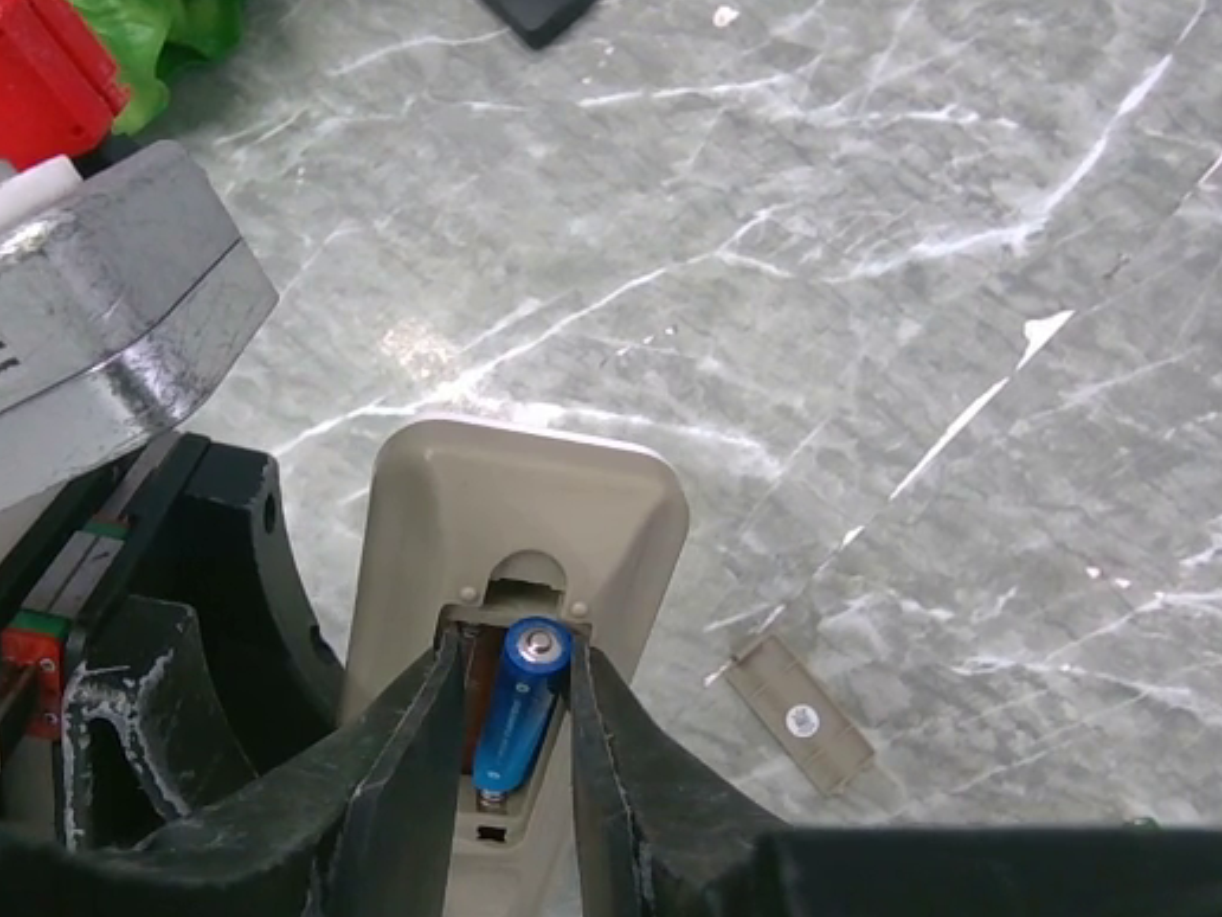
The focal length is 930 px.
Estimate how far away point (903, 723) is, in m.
0.324
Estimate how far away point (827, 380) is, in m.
0.346
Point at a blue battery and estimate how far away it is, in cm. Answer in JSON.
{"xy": [536, 650], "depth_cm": 14.4}
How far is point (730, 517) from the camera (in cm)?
34.0
